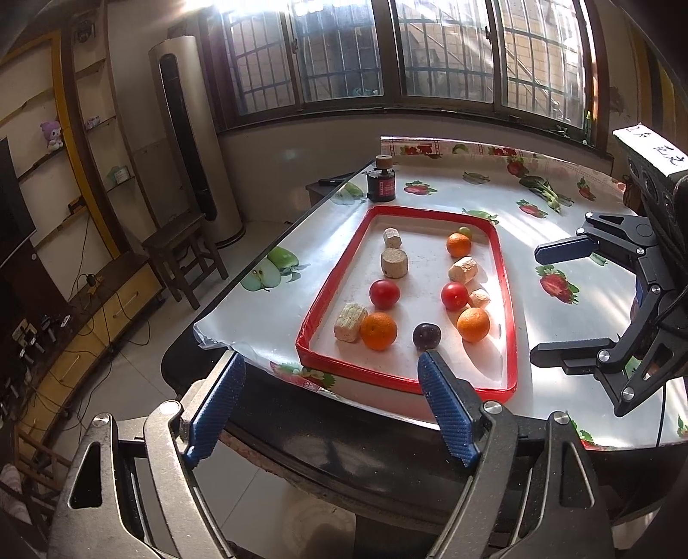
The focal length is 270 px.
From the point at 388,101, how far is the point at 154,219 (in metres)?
1.787

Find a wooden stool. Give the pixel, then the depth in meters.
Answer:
[174,234], 1.322 meters

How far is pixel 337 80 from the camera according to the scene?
1411 millimetres

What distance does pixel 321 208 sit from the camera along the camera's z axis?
466 mm

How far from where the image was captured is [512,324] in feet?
0.704

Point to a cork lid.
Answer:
(384, 161)

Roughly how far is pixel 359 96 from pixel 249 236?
135.0cm

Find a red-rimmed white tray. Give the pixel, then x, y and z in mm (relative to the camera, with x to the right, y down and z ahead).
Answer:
[505, 301], at (196, 22, 249)

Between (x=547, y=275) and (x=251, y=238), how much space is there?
1.991 meters

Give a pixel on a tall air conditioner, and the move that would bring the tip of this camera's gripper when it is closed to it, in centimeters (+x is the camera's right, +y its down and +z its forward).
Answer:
(194,138), offset (-92.3, -101.1, 130.2)

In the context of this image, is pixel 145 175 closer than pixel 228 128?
Yes

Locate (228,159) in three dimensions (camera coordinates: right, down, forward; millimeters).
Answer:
(-840, -1011, 1900)

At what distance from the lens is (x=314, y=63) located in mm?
1365

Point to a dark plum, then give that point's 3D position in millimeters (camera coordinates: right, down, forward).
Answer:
(427, 336), at (90, 51, 230)

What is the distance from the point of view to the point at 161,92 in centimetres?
117.2

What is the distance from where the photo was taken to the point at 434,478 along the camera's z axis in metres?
0.145

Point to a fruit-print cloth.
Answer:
(559, 284)

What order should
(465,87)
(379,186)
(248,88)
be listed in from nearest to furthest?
(379,186)
(465,87)
(248,88)

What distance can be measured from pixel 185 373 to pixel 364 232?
0.311 m

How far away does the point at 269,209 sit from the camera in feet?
6.863

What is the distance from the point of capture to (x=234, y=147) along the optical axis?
1.805 m

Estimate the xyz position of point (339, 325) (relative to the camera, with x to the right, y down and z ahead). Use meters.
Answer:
(0.009, 0.042, 0.252)
